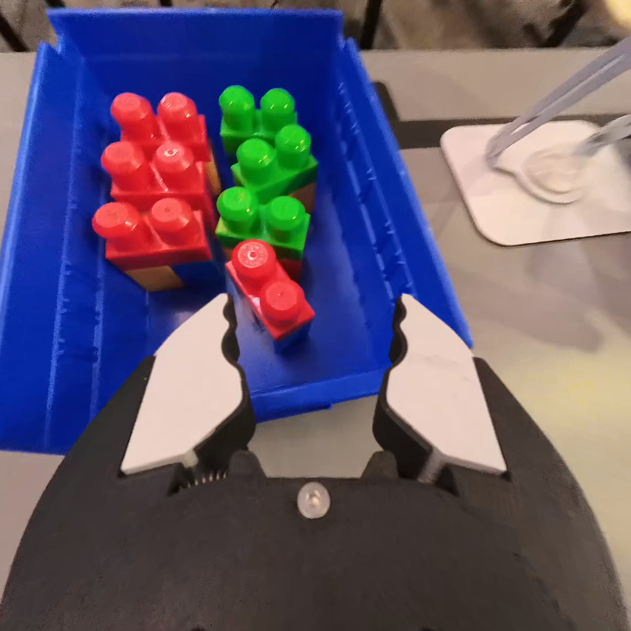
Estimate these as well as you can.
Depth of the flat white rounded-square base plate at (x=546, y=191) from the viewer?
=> 298 mm
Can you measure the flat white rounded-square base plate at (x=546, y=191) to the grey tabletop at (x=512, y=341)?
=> 189 mm
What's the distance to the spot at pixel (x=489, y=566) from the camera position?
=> 41 mm
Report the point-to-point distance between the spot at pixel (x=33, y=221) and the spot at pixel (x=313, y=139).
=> 257 mm
